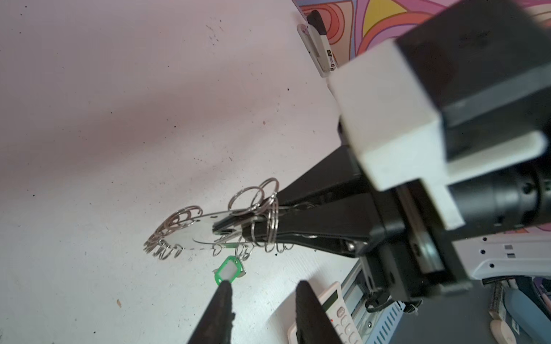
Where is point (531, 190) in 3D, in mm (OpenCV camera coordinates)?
(129, 8, 130)

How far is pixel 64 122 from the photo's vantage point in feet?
1.071

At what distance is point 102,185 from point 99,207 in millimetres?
29

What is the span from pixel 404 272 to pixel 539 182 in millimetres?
78

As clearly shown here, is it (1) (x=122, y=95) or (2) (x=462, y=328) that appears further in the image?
(2) (x=462, y=328)

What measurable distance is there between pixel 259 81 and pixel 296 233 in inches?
17.45

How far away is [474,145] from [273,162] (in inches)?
16.15

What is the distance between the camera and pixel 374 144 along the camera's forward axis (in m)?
0.064

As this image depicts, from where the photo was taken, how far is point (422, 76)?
0.201 feet

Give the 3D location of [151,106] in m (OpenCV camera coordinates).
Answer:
(-0.208, -0.103, 0.392)

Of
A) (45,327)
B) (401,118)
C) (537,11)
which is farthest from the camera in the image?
(537,11)

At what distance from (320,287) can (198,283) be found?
21.6 centimetres

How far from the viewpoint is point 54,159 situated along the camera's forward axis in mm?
310

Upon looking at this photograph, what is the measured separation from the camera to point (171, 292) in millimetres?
334

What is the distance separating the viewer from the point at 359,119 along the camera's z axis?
6.8 centimetres

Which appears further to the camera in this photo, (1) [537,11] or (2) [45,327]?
(1) [537,11]

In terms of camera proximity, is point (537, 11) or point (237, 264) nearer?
point (237, 264)

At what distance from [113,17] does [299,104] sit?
0.392m

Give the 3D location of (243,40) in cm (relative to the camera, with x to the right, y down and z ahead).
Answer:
(-7.4, -28.0, 53.5)

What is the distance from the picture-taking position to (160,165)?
37.3cm

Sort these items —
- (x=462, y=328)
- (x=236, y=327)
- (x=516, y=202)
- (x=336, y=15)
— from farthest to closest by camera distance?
(x=336, y=15), (x=462, y=328), (x=236, y=327), (x=516, y=202)

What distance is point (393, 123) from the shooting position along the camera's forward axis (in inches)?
2.46

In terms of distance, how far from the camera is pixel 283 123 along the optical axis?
51.8 cm
